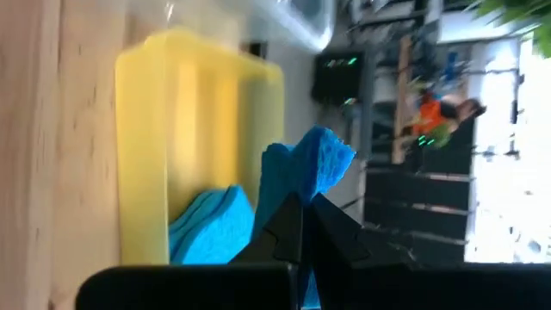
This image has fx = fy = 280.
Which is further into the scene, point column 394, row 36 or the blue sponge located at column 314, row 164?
point column 394, row 36
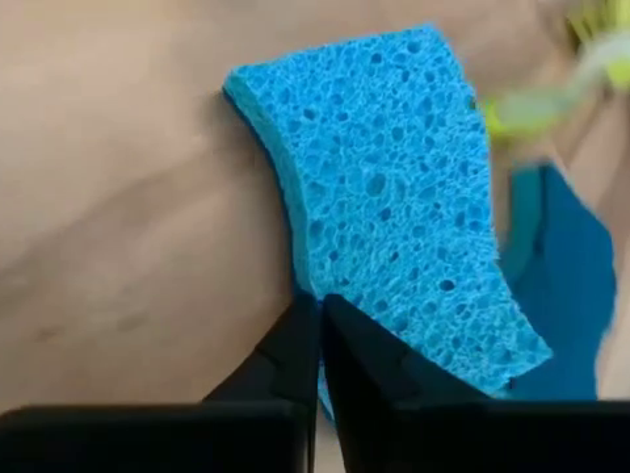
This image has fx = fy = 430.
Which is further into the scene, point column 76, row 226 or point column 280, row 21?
point column 280, row 21
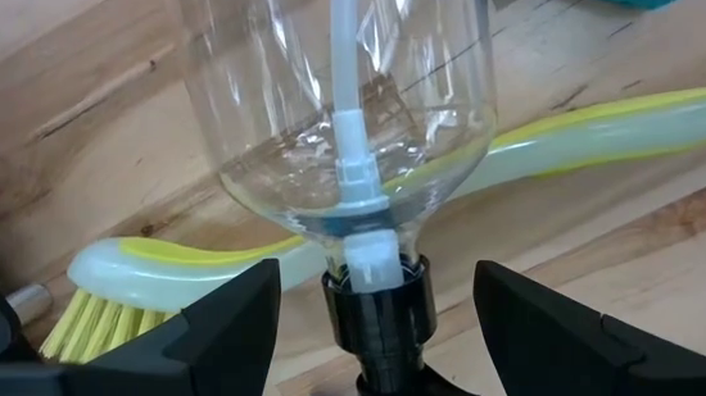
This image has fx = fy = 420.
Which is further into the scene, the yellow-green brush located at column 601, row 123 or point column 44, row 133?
point column 44, row 133
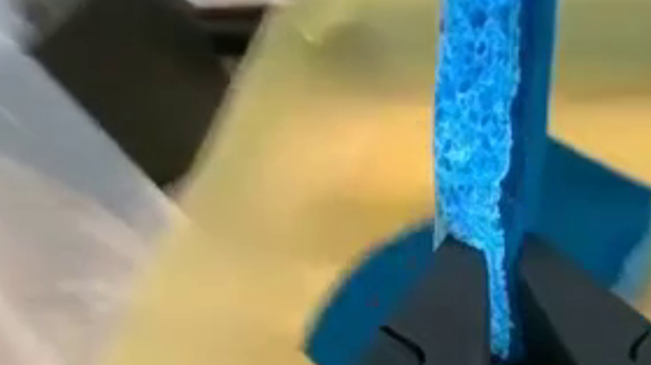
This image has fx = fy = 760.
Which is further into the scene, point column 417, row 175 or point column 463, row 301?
point column 417, row 175
